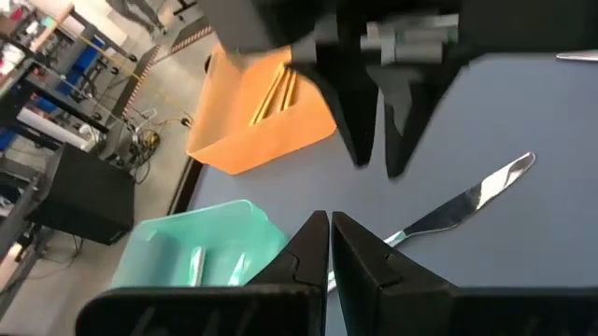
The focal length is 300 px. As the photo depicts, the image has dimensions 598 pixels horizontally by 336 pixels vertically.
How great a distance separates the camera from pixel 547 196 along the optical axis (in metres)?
0.20

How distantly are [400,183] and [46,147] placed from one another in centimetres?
359.5

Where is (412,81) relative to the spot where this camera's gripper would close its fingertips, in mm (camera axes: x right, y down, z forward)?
(40, -60, 27)

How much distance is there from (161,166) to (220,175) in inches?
88.54

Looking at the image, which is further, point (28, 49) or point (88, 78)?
point (88, 78)

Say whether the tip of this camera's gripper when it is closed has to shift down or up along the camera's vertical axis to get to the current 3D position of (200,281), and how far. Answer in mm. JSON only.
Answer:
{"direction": "down", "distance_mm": 104}

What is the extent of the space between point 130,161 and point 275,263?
307.6cm

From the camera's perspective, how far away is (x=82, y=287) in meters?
2.10

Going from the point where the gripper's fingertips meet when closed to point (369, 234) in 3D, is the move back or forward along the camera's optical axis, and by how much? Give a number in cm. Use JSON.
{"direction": "back", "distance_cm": 2.5}

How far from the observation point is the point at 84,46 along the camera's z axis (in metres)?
3.77

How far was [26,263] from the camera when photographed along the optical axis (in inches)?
91.96

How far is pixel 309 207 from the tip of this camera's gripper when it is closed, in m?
0.20

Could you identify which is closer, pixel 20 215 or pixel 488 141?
pixel 488 141

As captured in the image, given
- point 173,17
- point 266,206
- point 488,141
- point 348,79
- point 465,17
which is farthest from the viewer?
point 173,17

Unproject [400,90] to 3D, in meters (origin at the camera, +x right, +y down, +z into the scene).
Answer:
(0.046, -0.038, 0.141)

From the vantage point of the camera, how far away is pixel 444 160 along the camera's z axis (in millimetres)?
254

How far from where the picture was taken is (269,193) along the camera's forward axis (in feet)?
1.15

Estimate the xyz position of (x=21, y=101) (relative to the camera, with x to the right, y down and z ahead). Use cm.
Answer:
(-238.7, -59.2, 254.7)

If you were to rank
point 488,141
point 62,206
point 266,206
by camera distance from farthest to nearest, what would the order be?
point 62,206, point 266,206, point 488,141

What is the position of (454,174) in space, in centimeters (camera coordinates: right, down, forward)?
(12.3, 0.3, 24.3)

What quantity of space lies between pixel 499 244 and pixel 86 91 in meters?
4.41

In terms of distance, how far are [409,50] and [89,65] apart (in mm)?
4759

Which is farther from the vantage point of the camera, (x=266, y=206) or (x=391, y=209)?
(x=266, y=206)

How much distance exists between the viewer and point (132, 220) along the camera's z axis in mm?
2220

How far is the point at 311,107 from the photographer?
30.8cm

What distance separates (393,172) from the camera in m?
0.17

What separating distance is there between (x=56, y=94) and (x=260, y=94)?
3.35 meters
